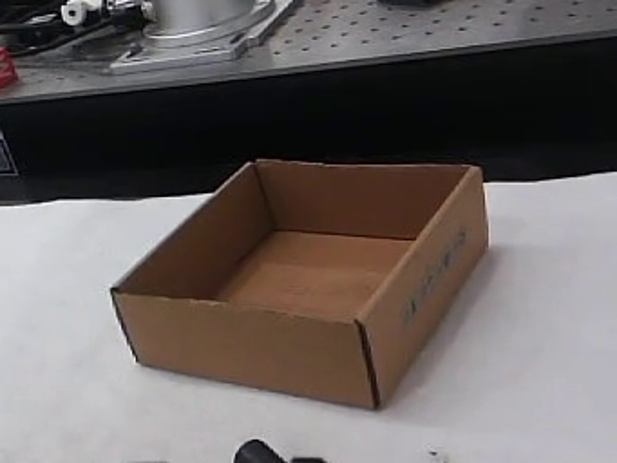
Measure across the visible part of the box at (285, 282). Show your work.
True size ≈ 17.3 cm
Edges: (122, 278), (458, 288)
Size in the image = sqrt((458 - 122)^2 + (288 - 278)^2) = 336 px
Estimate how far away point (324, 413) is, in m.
0.404
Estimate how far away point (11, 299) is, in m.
0.584
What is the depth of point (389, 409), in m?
0.395
